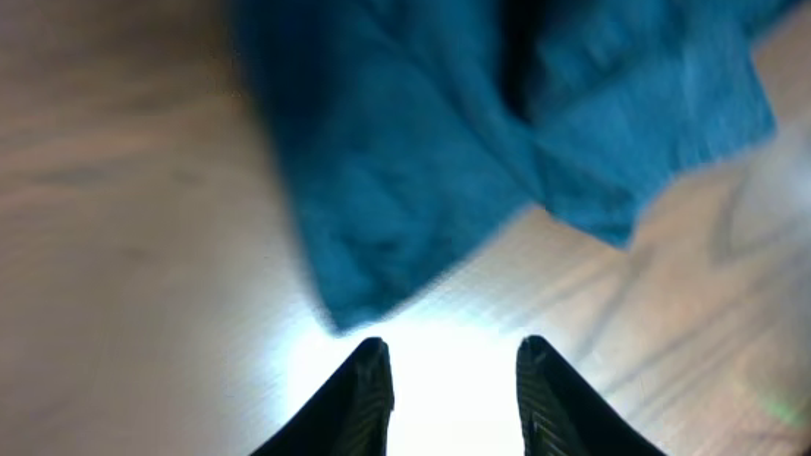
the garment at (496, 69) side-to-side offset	2.2 centimeters to the right
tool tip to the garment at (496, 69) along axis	18.5 centimeters
